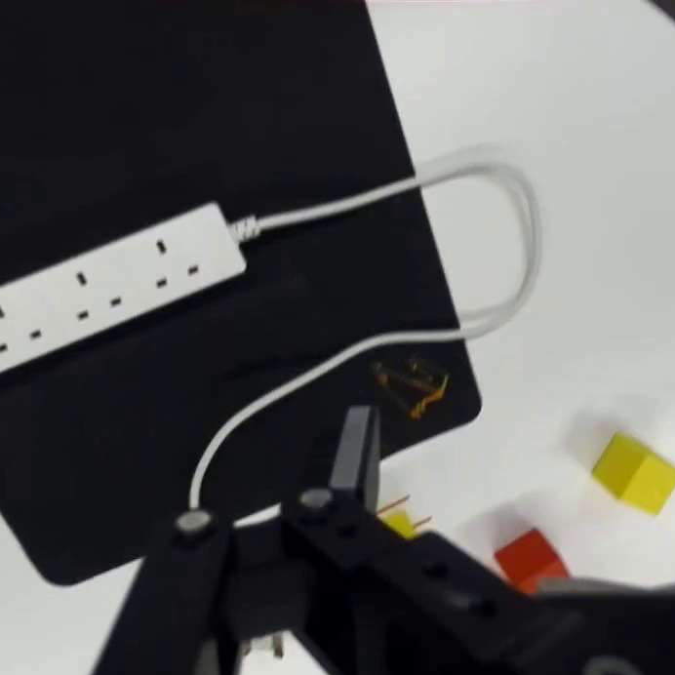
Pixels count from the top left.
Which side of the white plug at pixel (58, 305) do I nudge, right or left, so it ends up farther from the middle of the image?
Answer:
right
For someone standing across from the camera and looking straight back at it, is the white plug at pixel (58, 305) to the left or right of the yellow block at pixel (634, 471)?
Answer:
right
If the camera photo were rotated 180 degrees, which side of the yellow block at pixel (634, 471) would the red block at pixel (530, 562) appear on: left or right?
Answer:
right
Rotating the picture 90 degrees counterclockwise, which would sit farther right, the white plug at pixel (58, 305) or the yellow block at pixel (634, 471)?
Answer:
the yellow block
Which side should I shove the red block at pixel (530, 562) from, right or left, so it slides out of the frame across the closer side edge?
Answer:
left
